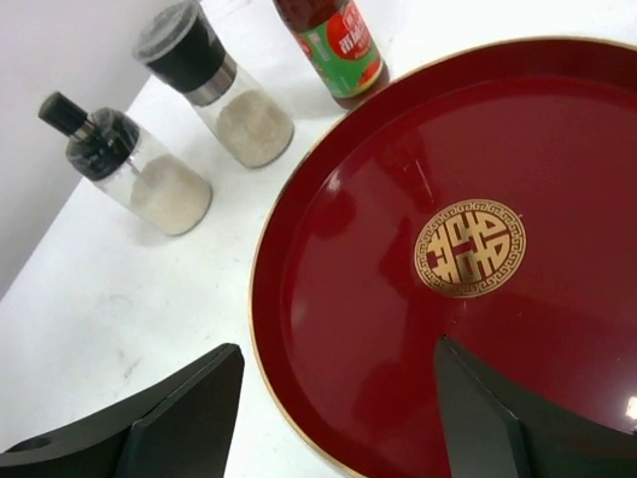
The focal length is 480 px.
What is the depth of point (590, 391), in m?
0.233
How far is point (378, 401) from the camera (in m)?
0.283
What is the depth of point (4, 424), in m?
0.452
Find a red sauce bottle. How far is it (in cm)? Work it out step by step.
Pixel: (328, 27)
Edge pixels: (307, 55), (363, 19)
Span in pixels = √((363 - 307)² + (55 - 19)²) = 67 px
Real span ≈ 5.0 cm
Depth = focal length · real span / span in pixels = 480 · 5.0 / 67 = 35.8 cm
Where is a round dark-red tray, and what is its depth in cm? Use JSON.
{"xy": [526, 202], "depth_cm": 29.4}
